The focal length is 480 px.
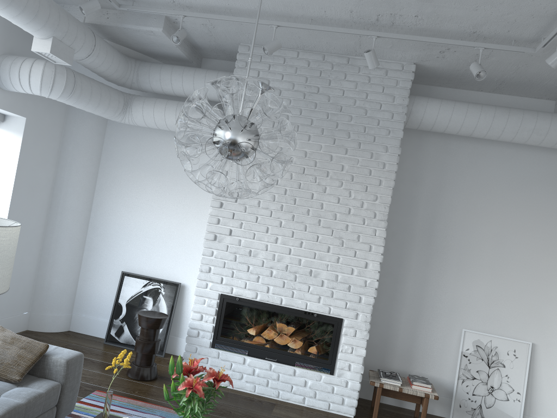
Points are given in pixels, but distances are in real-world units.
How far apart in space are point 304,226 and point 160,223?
1752 mm

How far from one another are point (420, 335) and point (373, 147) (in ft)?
6.38

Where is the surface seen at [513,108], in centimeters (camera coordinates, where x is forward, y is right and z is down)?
(436, 212, -91)

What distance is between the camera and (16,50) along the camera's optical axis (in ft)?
14.3

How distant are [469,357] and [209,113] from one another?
3818 mm

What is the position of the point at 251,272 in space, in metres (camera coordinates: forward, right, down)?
(4.49, -0.26, 0.59)

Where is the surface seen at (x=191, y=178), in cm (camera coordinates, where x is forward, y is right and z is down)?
(218, -39, -14)

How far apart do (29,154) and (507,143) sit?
15.4 ft

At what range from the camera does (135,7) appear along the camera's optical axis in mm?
4041

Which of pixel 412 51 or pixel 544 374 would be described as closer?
pixel 412 51

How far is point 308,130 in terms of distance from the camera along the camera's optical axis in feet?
14.7

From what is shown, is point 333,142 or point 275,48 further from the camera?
point 333,142

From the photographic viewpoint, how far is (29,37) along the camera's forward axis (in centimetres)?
447

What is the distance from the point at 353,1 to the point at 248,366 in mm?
3202

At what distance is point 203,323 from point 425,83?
321cm

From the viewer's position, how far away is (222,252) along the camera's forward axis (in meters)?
4.54

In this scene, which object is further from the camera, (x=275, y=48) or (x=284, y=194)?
(x=284, y=194)

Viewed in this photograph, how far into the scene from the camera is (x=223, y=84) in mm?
2015

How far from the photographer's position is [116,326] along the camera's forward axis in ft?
16.9

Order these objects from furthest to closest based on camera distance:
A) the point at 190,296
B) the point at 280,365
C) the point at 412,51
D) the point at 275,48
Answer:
1. the point at 190,296
2. the point at 280,365
3. the point at 412,51
4. the point at 275,48

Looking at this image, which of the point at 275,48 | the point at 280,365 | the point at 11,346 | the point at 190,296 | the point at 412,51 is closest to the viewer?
the point at 11,346

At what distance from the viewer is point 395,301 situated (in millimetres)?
4845

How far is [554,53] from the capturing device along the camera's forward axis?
3105 millimetres
